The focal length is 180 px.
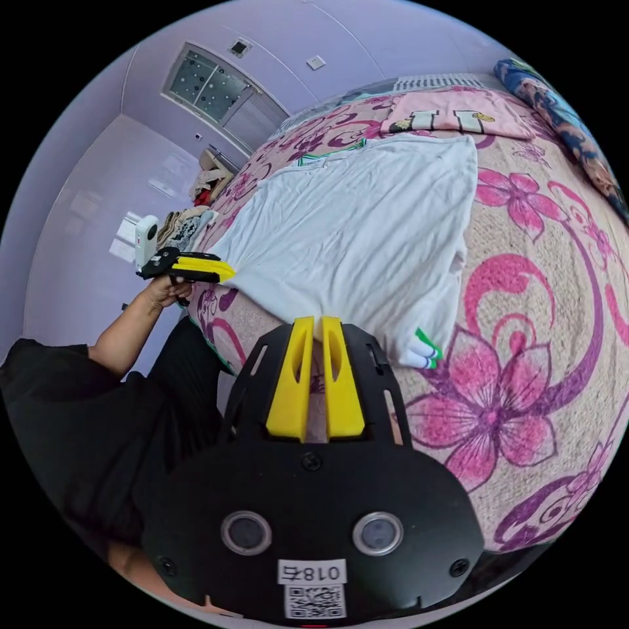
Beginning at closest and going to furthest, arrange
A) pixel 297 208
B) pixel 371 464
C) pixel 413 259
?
pixel 371 464 → pixel 413 259 → pixel 297 208

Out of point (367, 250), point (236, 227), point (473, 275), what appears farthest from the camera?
point (236, 227)

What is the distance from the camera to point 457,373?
107mm

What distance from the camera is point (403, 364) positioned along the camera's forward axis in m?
0.12

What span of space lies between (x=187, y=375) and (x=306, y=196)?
541mm

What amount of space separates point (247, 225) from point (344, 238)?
0.31m

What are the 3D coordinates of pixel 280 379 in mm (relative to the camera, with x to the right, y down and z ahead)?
(-16, 26, 77)

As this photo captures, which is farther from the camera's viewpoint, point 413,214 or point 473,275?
point 413,214

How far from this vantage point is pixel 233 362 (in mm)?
315

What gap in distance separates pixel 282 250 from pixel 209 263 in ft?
0.45

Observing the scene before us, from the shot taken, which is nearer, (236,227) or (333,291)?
(333,291)

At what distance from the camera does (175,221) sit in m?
0.58

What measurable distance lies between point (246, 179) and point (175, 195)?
2.24 meters

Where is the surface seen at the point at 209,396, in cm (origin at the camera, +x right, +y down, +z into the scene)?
(-30.4, 21.6, 45.4)

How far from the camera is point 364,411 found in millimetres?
64

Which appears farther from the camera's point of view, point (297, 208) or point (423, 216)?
point (297, 208)

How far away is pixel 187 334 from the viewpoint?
51.3 centimetres

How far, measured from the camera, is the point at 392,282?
15.5 cm

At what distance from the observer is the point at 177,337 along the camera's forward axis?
1.662ft

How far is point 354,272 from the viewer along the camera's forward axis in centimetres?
18.4

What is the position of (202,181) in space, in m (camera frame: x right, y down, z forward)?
(-1.456, -1.766, 1.693)

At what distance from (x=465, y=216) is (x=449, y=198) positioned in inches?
1.28

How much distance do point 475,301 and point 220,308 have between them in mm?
394
